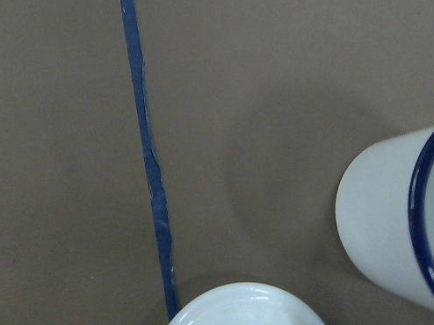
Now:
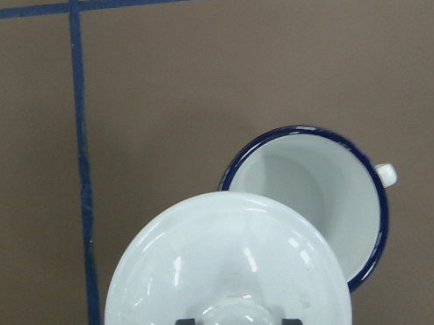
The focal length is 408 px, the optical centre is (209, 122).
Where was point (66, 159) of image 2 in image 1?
[128, 161]
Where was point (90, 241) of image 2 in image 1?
[170, 270]
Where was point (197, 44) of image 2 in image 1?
[284, 3]
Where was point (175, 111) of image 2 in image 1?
[265, 91]
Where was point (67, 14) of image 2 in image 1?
out of view
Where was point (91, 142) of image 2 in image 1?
[160, 137]
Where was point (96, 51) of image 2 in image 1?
[155, 17]
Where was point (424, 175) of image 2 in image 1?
out of view
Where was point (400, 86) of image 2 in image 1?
out of view
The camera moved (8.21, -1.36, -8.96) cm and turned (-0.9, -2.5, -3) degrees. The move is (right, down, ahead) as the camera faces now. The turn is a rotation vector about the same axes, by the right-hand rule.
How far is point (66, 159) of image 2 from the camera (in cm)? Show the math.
In image 1: (128, 161)
Lens distortion: small
Corrected for the turn = (128, 161) rotated by (0.9, 2.5, 3) degrees = (145, 150)
Disparity in x = 145 - 66 = 79 px
Pixels from centre = 145 - 209 = -64 px
Depth = (focal length * move right - pixels from centre * move ahead) / disparity = (408 * 8.21 - (-64) * (-8.96)) / 79 = (3349.68 - 573.44) / 79 = 2776.24 / 79 = 35.1 cm
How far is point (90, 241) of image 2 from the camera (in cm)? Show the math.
In image 1: (170, 270)
Lens distortion: small
Corrected for the turn = (170, 270) rotated by (0.9, 2.5, 3) degrees = (181, 261)
Disparity in x = 181 - 90 = 91 px
Pixels from centre = 181 - 209 = -28 px
Depth = (focal length * move right - pixels from centre * move ahead) / disparity = (408 * 8.21 - (-28) * (-8.96)) / 91 = (3349.68 - 250.88) / 91 = 3098.8 / 91 = 34.1 cm
